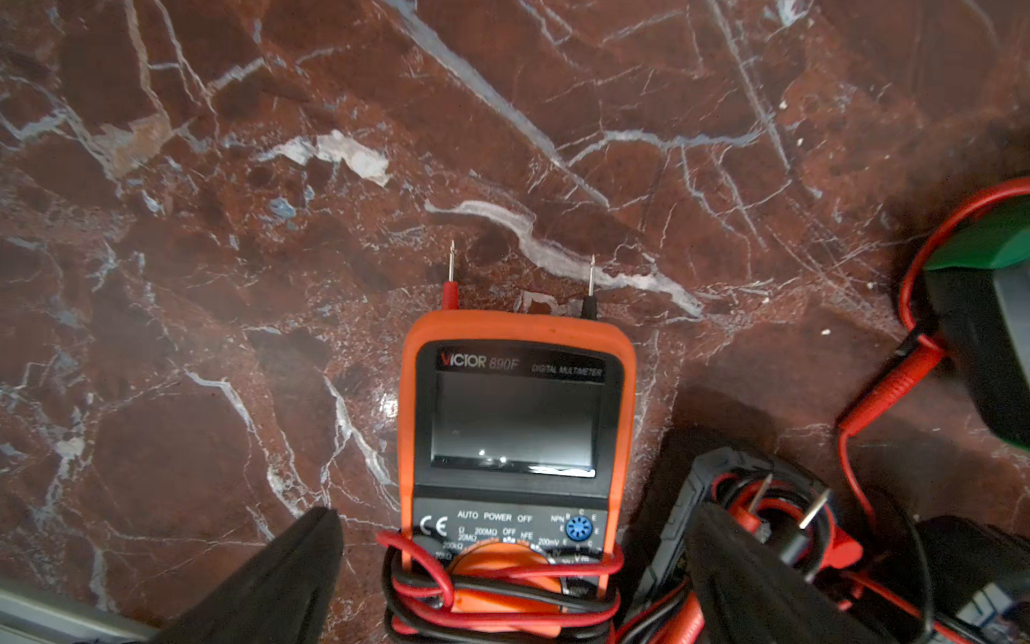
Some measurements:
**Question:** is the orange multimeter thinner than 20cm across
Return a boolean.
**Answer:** true

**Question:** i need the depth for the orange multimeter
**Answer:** 12.2cm or so.

